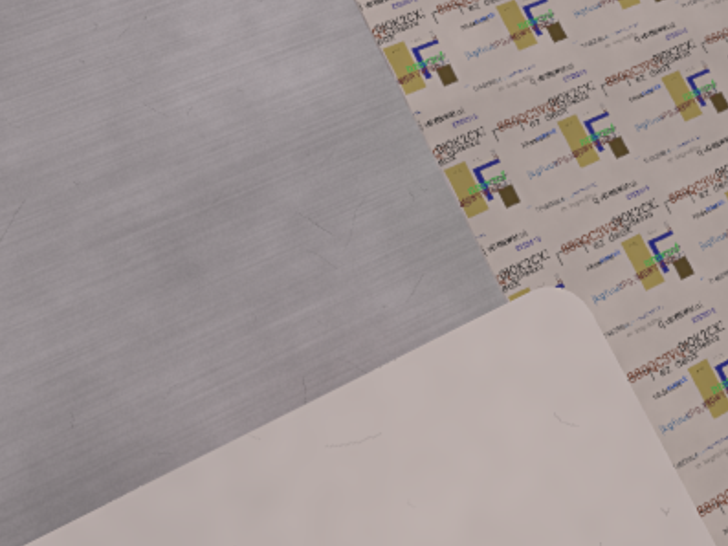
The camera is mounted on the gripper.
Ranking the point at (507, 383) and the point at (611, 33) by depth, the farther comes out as the point at (611, 33).
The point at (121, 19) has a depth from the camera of 30.5 cm.
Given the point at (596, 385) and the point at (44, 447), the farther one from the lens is the point at (596, 385).
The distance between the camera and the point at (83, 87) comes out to 29.7 cm.
